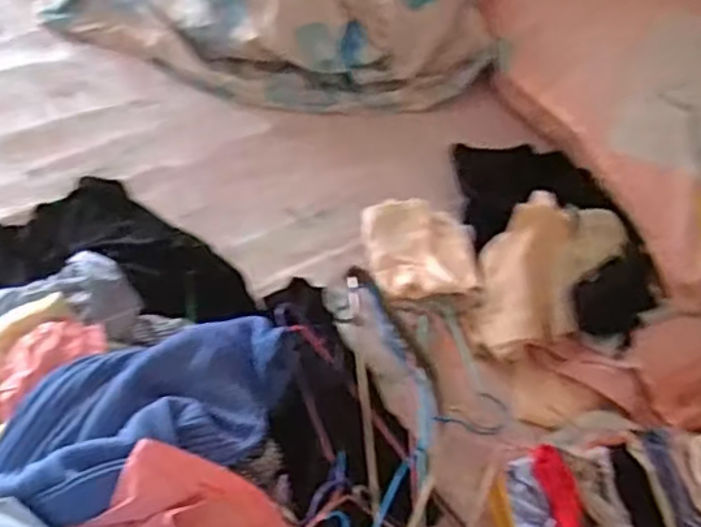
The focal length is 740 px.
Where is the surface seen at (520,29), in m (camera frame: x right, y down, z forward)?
(0.289, -0.407, 1.495)

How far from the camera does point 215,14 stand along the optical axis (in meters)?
1.244

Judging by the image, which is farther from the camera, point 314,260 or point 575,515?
point 314,260

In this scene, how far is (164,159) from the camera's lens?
1.151 m

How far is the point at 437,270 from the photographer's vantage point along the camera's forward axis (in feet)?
3.609

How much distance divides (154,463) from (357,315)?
41.4 centimetres

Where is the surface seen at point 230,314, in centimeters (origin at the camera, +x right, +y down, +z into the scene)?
(-16.4, 7.0, 98.8)

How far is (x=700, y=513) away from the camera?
92.7 centimetres

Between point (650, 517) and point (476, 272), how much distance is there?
0.400 m

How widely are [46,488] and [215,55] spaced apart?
813mm

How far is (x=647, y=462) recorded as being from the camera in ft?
3.081

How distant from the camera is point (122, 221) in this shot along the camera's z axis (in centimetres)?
105.0

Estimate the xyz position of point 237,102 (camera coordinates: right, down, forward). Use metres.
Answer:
(-0.199, -0.266, 1.292)

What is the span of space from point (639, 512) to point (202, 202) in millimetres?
723

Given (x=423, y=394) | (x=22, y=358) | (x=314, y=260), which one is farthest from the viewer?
(x=314, y=260)

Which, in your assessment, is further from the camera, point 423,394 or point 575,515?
point 423,394

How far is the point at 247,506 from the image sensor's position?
740 millimetres

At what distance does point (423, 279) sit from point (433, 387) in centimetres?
16.5

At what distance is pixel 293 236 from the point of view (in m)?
1.146

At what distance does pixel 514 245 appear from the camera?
1.081 meters

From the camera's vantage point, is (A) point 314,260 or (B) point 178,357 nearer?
(B) point 178,357

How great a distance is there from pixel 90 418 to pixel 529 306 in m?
0.612

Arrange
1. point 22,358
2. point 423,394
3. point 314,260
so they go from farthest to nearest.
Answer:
point 314,260, point 423,394, point 22,358
